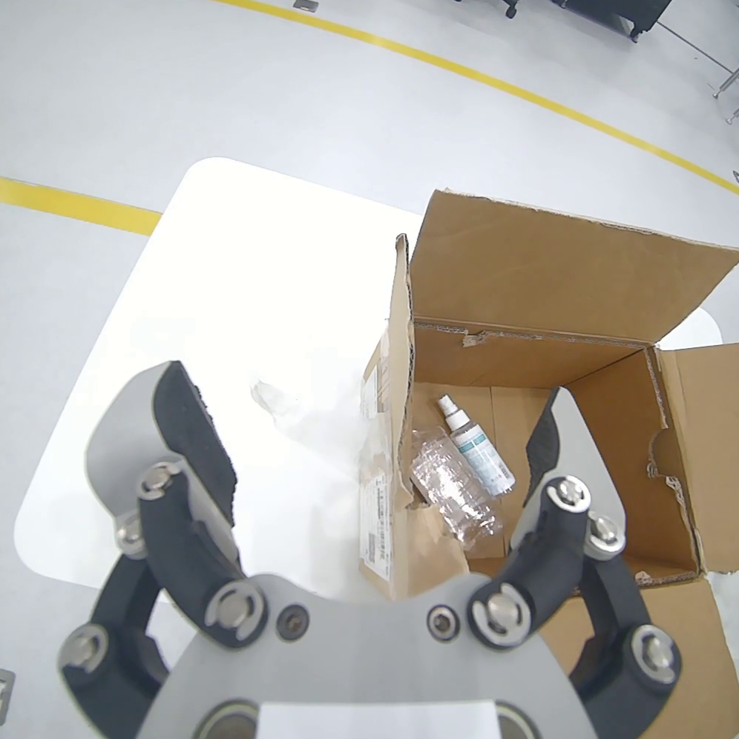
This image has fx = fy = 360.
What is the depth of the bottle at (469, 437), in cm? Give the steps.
True size ≈ 13.8 cm
Edge pixels: (441, 397), (507, 491)
Apparent size = √((507 − 441)² + (491 − 397)²) = 115 px
Depth = focal length × true size / apparent size = 360 × 13.8 / 115 = 43.2 cm
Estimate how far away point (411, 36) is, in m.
1.826
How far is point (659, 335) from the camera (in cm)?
37.7
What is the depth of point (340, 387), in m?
0.460
